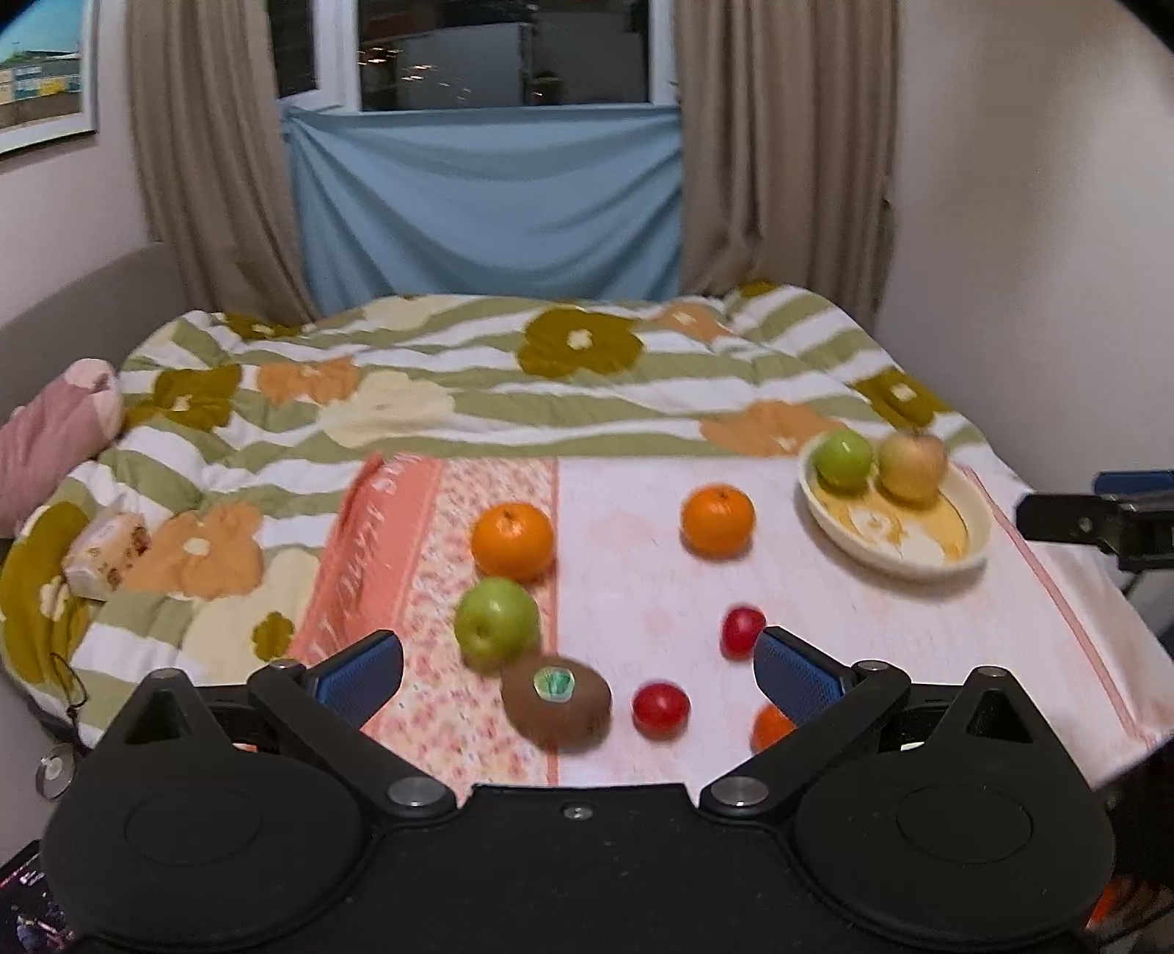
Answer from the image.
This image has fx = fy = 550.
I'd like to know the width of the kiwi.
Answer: roughly 6.1 cm
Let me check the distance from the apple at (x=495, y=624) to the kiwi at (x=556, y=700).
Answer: Best guess: 6.2 cm.
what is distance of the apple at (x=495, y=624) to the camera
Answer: 31.7 cm or so.
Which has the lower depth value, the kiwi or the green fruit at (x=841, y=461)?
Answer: Going with the kiwi.
